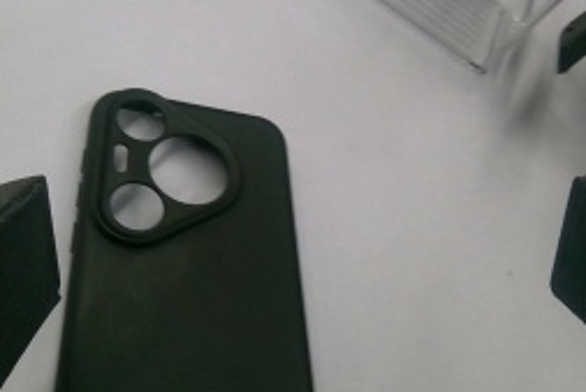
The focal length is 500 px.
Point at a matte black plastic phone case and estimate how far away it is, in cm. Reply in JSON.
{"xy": [184, 386], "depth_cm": 14.5}
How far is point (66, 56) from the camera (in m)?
0.201
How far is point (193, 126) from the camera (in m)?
0.190
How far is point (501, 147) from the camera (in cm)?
27.5
